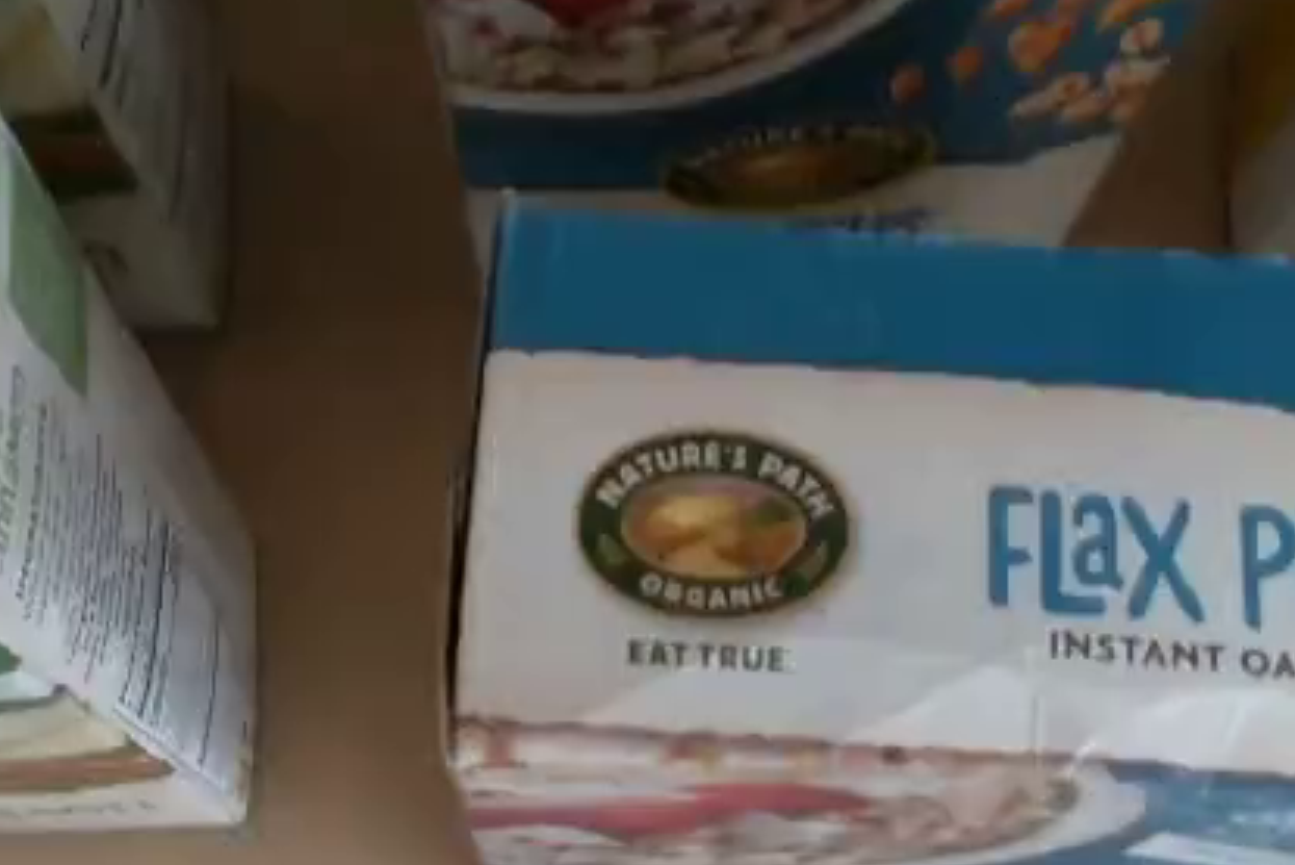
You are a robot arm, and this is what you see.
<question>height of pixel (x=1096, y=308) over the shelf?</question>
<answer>20.4 centimeters</answer>
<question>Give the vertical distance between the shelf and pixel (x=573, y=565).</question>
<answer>20.5 centimeters</answer>
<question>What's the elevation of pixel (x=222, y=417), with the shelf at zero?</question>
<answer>0.0 centimeters</answer>
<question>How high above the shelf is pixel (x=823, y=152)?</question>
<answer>8.8 centimeters</answer>
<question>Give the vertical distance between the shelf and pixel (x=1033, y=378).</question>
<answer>20.6 centimeters</answer>
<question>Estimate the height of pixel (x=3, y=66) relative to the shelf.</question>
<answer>12.3 centimeters</answer>
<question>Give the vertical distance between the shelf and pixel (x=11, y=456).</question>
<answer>18.7 centimeters</answer>
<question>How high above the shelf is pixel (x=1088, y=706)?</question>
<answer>20.8 centimeters</answer>
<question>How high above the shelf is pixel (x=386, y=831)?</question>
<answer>0.0 centimeters</answer>
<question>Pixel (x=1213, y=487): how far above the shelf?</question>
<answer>20.6 centimeters</answer>
